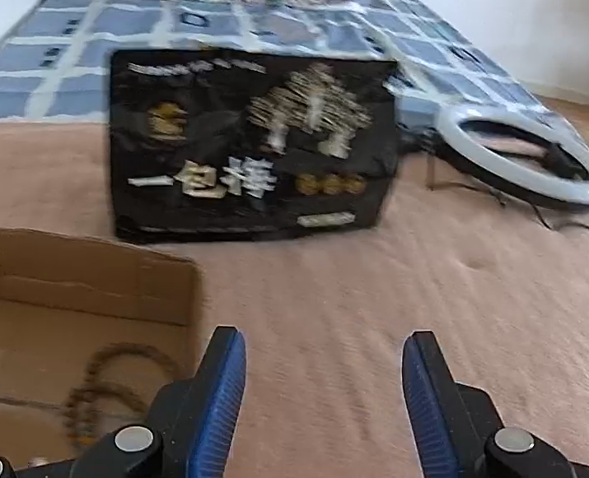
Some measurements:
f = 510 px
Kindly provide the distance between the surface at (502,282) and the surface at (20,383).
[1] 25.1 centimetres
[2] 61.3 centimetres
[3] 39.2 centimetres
3
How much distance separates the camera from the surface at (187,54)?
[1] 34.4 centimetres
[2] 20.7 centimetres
1
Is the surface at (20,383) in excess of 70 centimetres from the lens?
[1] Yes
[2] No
2
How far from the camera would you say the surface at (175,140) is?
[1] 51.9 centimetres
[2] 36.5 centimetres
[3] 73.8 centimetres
2
